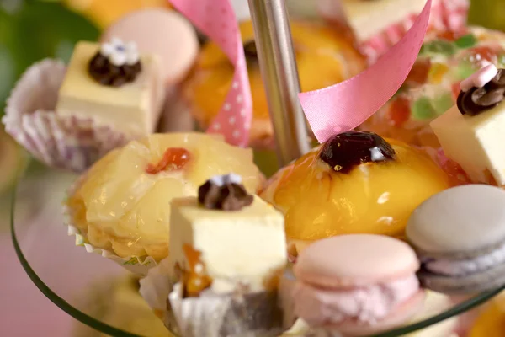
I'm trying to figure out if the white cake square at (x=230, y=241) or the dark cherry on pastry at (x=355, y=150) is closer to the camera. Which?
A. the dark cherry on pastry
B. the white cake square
B
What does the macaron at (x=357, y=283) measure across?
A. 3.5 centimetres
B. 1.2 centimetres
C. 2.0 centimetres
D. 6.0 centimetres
A
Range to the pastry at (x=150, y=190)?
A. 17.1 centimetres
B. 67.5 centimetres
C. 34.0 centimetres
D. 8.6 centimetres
C
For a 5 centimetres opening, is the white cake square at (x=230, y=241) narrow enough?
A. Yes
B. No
A
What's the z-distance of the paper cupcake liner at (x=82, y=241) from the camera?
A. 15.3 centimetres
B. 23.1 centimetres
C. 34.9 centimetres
C
